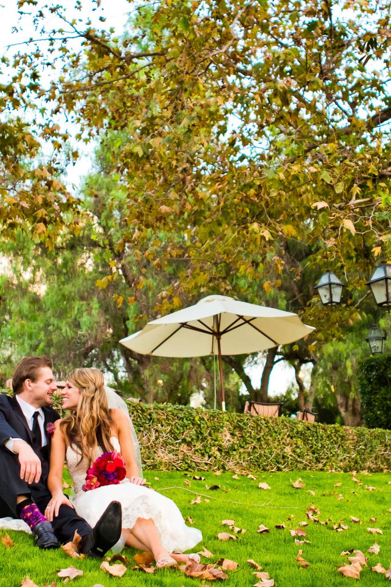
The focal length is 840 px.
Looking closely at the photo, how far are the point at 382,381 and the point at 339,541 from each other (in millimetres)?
12602

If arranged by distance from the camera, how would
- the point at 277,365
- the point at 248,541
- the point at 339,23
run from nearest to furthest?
the point at 248,541
the point at 339,23
the point at 277,365

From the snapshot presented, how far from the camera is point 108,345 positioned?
29898 mm

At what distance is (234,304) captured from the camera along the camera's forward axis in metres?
14.7

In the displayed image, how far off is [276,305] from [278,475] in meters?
13.1

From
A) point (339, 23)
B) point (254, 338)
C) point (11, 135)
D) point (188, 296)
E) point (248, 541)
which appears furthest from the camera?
point (188, 296)

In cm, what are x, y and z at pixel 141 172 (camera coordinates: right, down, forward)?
(-79, -178, 1220)

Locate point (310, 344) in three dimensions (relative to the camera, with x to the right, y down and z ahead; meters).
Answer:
(2.91, 1.29, 21.60)

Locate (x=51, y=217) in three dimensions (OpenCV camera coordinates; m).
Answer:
(-1.76, -0.93, 10.17)

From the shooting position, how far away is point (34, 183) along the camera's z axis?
1062cm

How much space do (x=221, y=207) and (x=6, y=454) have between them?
5.22m

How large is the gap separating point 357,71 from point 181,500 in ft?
28.0

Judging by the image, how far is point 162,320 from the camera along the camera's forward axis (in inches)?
584

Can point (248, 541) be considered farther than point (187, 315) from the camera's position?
No

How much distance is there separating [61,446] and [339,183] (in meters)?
4.99

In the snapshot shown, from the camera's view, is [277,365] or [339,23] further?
[277,365]

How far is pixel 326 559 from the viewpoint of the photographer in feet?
23.3

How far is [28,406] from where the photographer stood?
23.8 feet

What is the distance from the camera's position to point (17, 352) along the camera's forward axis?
29.6 m

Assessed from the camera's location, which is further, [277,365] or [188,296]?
[277,365]

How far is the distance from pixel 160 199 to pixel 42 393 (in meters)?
5.73

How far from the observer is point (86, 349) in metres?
29.0

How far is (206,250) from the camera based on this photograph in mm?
12907
